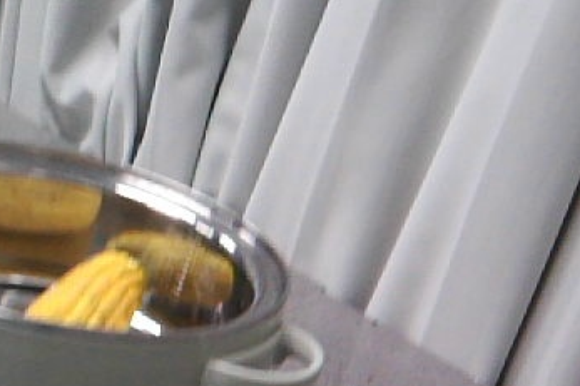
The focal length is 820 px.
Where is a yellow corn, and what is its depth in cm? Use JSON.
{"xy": [191, 274], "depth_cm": 53.1}
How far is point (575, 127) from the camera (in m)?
0.705
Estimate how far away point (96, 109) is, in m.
0.969
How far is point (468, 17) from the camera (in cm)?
77.8
